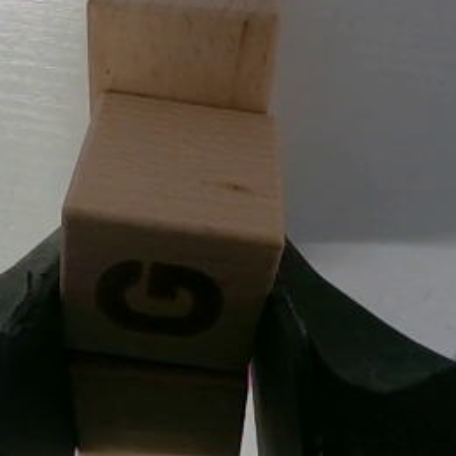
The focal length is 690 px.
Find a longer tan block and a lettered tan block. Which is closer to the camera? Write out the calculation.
Longer tan block: at (172, 216), depth ≈ 9.3 cm
Lettered tan block: at (144, 418), depth ≈ 11.3 cm
Comparison: 9.3 < 11.3
Answer: longer tan block
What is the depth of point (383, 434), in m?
0.045
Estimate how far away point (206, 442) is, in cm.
11.6
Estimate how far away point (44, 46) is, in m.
0.125
